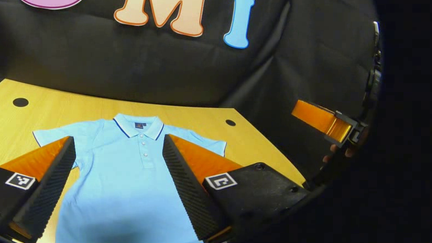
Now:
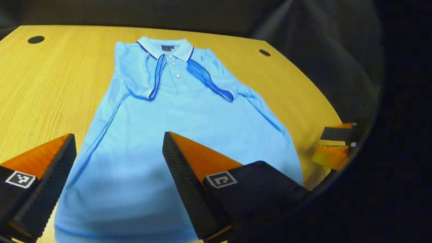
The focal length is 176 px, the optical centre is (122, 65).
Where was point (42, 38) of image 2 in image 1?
[26, 101]
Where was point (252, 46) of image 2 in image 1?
[220, 115]
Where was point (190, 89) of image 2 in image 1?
[153, 171]
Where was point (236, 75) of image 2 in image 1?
hidden
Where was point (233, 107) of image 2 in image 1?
hidden
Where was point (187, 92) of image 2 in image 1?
[150, 173]
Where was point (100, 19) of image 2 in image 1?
[81, 88]
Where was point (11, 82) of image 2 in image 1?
[1, 149]
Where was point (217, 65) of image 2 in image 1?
hidden
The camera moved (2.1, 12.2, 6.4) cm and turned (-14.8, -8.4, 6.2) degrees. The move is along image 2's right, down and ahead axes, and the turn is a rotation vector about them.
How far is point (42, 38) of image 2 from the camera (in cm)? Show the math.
In image 1: (26, 101)
Lens distortion: too large to triangulate
Depth ≈ 50.6 cm
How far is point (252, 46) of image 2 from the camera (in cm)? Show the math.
In image 1: (220, 115)
Lens distortion: too large to triangulate
Depth ≈ 54.7 cm
